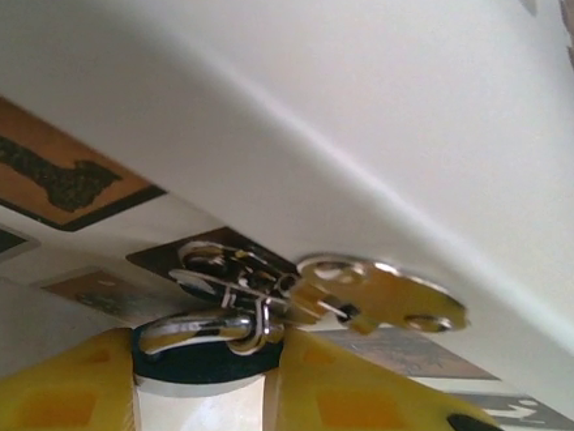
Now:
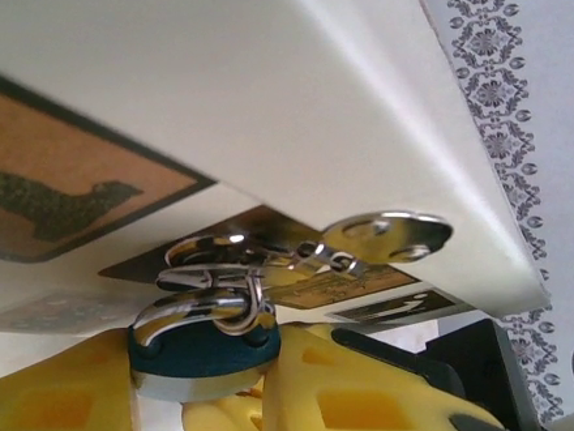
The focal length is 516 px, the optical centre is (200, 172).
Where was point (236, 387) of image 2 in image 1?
moved
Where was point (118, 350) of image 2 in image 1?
on the gripper
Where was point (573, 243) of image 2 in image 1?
out of view
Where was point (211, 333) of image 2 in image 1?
moved
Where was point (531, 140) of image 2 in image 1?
out of view
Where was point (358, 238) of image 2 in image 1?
moved
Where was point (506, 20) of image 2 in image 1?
out of view
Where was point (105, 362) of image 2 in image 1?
on the gripper
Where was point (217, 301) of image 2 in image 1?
moved
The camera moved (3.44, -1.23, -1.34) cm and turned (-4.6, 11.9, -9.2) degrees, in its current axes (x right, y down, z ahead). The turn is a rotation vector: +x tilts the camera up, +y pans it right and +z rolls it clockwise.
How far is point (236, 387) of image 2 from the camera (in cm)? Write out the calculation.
Match in image 1: it moved, so can't triangulate
Depth by eye ≈ 8.3 cm
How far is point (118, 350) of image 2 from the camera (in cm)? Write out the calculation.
Match in image 1: it moves with the camera, so can't triangulate
Depth by eye ≈ 8.2 cm
